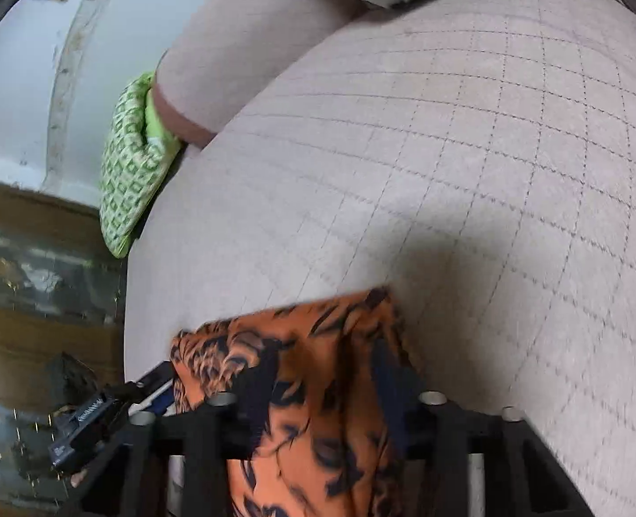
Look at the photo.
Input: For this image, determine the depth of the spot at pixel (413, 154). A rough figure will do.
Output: approximately 7in
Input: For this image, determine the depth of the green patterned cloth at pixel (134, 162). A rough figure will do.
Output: approximately 20in
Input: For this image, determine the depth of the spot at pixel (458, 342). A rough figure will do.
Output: approximately 5in
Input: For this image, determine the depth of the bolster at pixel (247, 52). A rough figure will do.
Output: approximately 14in
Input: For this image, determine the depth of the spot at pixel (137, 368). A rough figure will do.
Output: approximately 21in
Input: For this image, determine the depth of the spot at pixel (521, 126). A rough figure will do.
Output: approximately 5in
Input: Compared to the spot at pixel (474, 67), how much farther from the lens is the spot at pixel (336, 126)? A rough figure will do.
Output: approximately 4in
